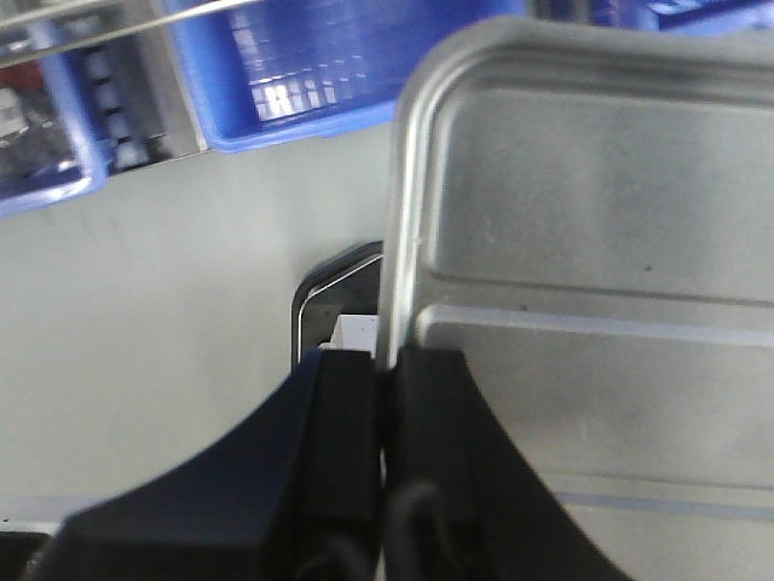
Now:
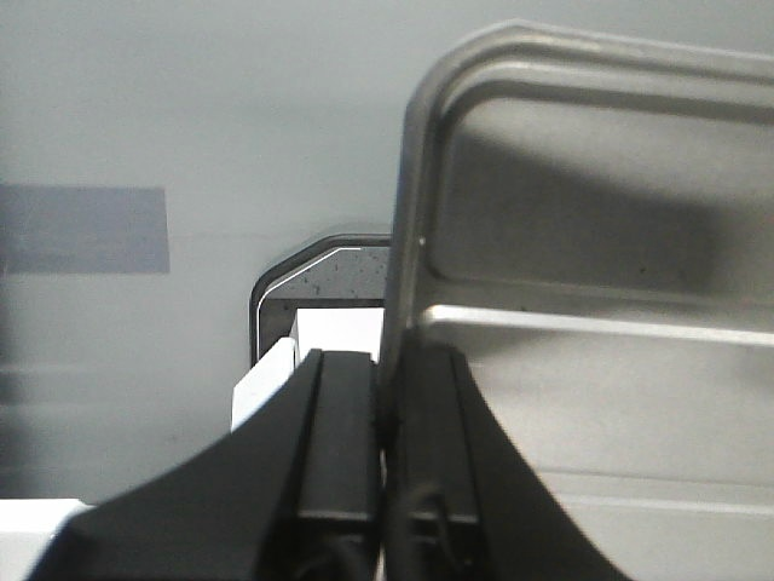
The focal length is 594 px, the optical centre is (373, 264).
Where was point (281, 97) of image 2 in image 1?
hidden
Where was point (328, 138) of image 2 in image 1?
[362, 147]
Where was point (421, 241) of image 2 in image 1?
moved
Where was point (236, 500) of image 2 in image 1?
on the gripper
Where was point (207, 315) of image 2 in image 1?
[245, 317]
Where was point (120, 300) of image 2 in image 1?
[163, 302]
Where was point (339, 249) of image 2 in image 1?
[372, 254]
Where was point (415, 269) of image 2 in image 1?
moved
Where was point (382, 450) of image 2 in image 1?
on the gripper
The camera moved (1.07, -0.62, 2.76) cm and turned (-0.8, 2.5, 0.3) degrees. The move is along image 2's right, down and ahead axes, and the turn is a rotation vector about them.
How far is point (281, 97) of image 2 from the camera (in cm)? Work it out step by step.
Match in image 1: hidden, so can't triangulate
Depth by eye ≈ 88.3 cm
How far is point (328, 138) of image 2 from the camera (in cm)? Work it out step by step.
Match in image 1: (362, 147)
Lens distortion: small
Corrected for the turn = (362, 147) rotated by (0.8, -2.5, -0.3) degrees = (335, 138)
Shift in x = 335 − 328 = 7 px, too small to triangulate
Depth by eye ≈ 91.2 cm
